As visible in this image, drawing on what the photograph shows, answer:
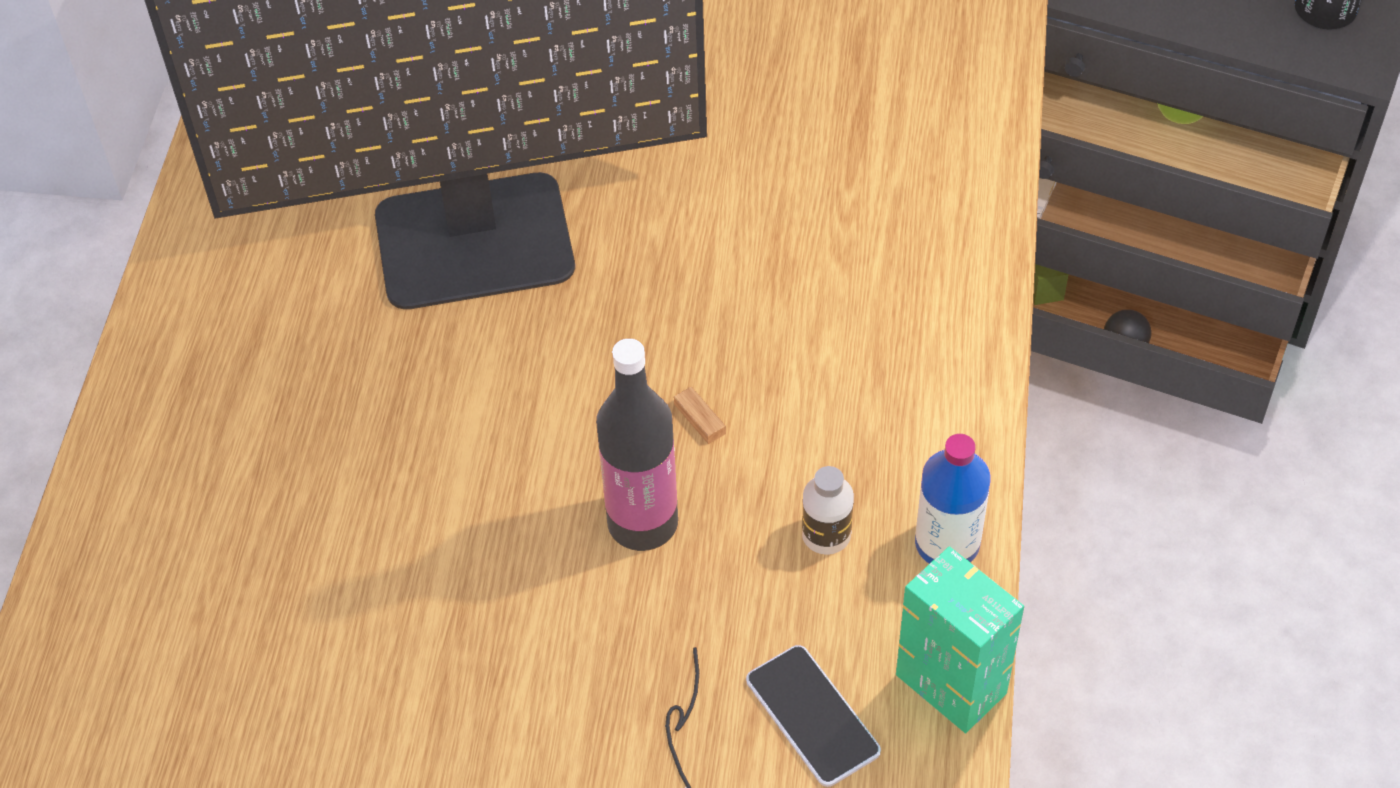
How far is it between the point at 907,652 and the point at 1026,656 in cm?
83.2

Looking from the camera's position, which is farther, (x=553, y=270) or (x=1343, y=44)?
(x=1343, y=44)

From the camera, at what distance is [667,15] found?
7.446 feet

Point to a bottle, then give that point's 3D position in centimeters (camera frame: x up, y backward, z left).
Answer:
(827, 511), at (-12.0, -218.6, -13.0)

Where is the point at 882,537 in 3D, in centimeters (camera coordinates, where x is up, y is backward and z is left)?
(-15.2, -225.9, -19.3)

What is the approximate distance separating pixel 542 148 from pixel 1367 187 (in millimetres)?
1566

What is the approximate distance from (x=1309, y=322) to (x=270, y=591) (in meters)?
1.647

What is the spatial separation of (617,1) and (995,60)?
618mm

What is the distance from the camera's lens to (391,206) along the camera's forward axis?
2530mm

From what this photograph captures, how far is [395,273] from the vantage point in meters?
2.470

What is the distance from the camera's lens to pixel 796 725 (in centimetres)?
212.4

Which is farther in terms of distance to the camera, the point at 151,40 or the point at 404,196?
the point at 151,40

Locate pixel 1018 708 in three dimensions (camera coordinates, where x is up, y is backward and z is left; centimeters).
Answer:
(-41.9, -285.2, -42.5)

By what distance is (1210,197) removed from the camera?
9.380ft

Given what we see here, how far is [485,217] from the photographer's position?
97.84 inches

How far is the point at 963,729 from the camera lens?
6.954 ft

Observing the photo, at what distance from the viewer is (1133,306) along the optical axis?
3.087m

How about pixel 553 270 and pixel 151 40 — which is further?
pixel 151 40
